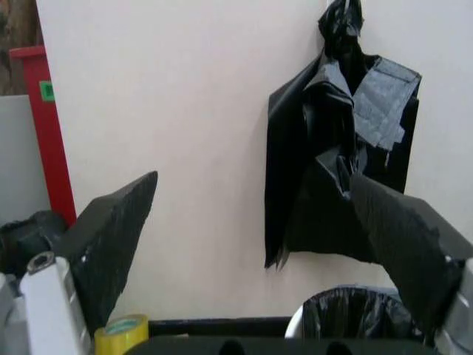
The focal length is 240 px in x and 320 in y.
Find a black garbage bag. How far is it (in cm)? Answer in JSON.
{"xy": [342, 118], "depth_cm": 39.6}
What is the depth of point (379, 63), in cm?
42.9
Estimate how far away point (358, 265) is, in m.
0.61
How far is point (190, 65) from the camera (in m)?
0.49
